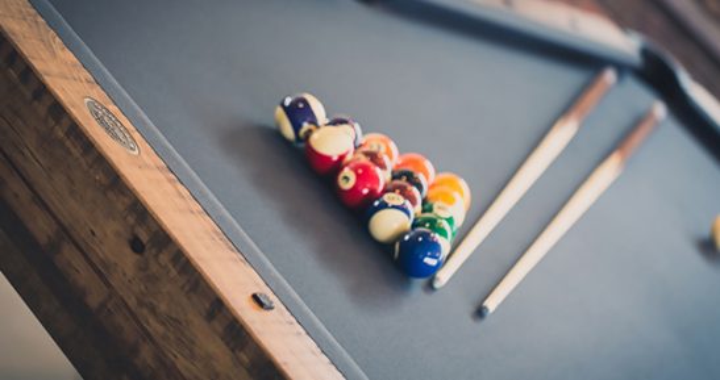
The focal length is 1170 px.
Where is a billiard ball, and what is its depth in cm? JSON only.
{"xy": [360, 183], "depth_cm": 138.6}
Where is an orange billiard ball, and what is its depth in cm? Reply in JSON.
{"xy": [416, 165], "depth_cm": 148.4}
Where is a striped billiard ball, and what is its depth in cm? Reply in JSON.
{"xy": [328, 150], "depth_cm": 139.7}
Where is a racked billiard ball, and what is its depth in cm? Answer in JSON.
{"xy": [299, 116], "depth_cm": 140.8}
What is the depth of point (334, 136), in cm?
140.9
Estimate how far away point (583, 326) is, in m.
1.50
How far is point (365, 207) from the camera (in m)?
1.41
